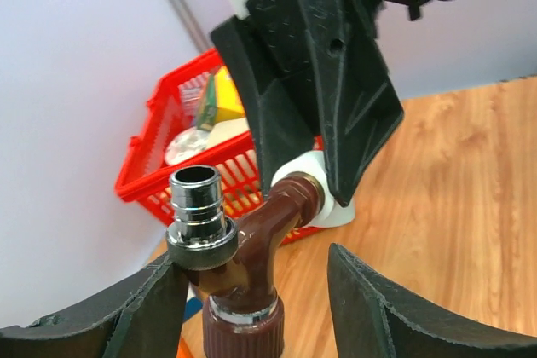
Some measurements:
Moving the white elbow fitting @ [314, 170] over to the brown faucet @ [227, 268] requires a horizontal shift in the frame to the left.
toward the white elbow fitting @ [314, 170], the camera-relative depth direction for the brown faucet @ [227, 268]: farther
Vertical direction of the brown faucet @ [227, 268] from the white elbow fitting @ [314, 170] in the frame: down
